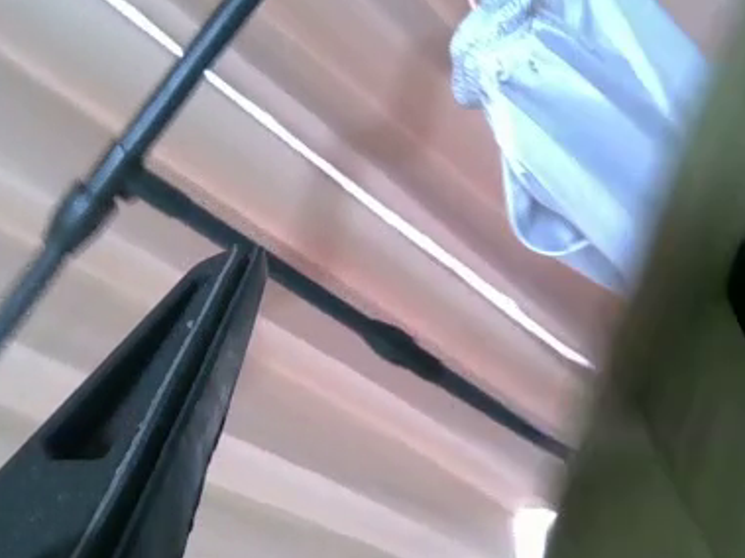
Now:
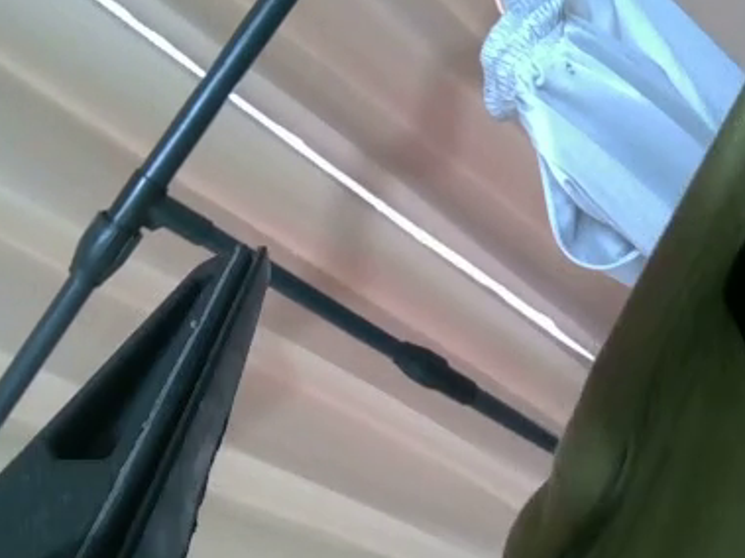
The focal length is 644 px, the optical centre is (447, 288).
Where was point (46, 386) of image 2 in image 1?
[11, 356]
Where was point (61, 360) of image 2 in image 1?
[27, 331]
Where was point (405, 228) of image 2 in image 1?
[376, 210]
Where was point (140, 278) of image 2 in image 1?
[111, 250]
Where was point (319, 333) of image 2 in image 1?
[288, 309]
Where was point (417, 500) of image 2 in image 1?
[380, 474]
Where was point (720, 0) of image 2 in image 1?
[684, 2]
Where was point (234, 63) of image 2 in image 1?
[220, 46]
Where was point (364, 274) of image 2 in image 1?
[334, 253]
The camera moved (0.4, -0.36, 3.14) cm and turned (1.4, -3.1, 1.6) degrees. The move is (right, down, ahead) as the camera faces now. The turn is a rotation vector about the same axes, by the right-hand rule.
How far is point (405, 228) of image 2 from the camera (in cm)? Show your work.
Match in image 1: (376, 210)
Lens distortion: small
Without the rotation = (376, 210) rotated by (-1.4, 3.1, -1.6) degrees = (409, 228)
Shift in x = 409 - 405 = 4 px, too small to triangulate
Depth ≈ 87.4 cm
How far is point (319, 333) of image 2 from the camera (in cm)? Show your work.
Match in image 1: (288, 309)
Lens distortion: small
Without the rotation = (288, 309) rotated by (-1.4, 3.1, -1.6) degrees = (325, 328)
Shift in x = 325 - 319 = 6 px, too small to triangulate
Depth ≈ 88.7 cm
